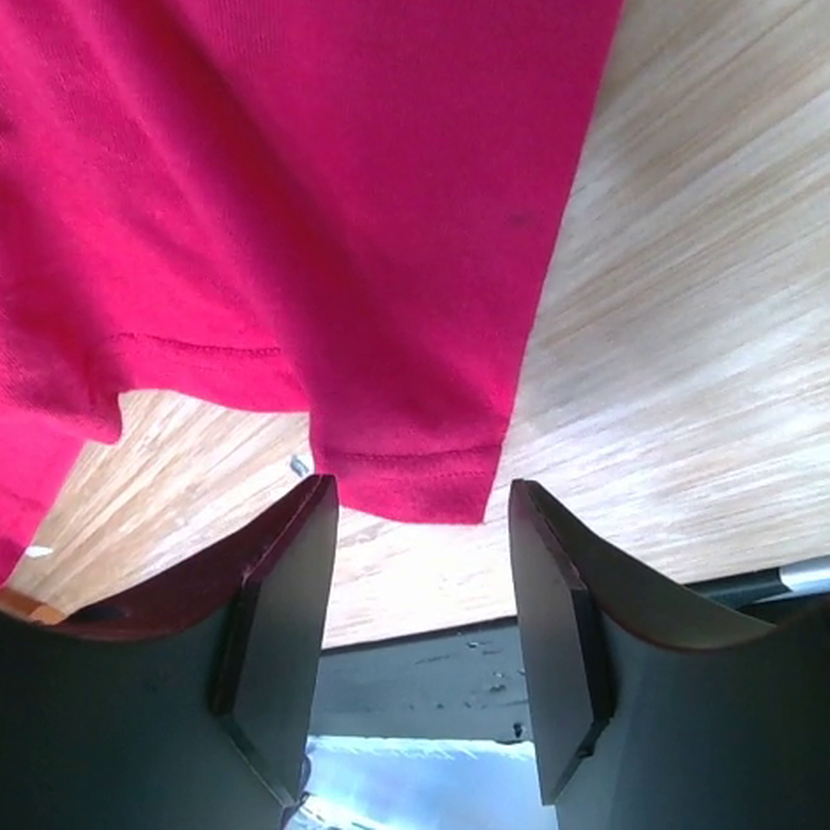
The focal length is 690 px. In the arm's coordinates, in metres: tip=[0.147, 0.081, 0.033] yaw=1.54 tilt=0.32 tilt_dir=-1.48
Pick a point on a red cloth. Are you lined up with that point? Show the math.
Red cloth: pixel (246, 195)
Spot straight below the gripper: (430, 459)
Gap right in the picture ≈ -0.036 m
Gap up in the picture ≈ 0.057 m
Picture right, in the arm's axes = (cos(yaw), sin(yaw)) = (cos(1.54), sin(1.54)) = (0.031, 1.000)
Picture up, in the arm's axes = (-sin(yaw), cos(yaw)) = (-1.000, 0.031)
Move = gap right * picture right + gap up * picture up = -0.036 * (0.031, 1.000) + 0.057 * (-1.000, 0.031) = (-0.058, -0.034) m
Goal = tip + move = (0.147, 0.081) + (-0.058, -0.034) = (0.089, 0.047) m
Distance to move = sqrt((-0.058)^2 + (-0.034)^2) = 0.067 m
Lined up (within 0.02 m)? 0.067 >= 0.02, so no
